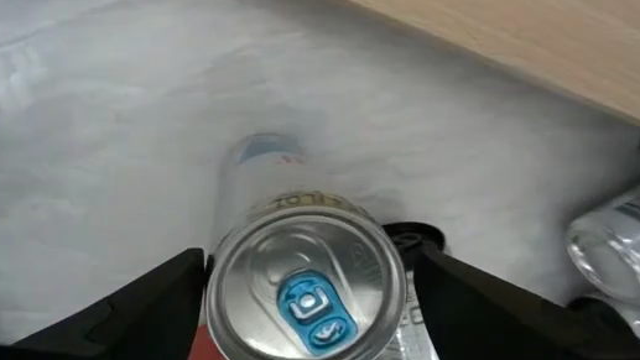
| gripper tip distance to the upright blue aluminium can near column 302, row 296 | 0.9 centimeters |
